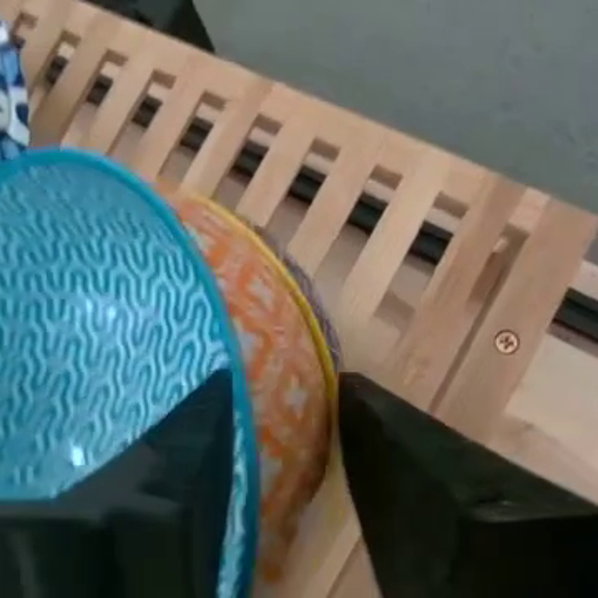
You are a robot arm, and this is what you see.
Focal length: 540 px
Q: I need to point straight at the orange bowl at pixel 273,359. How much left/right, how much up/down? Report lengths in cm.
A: left: 0.4 cm / up: 0.9 cm
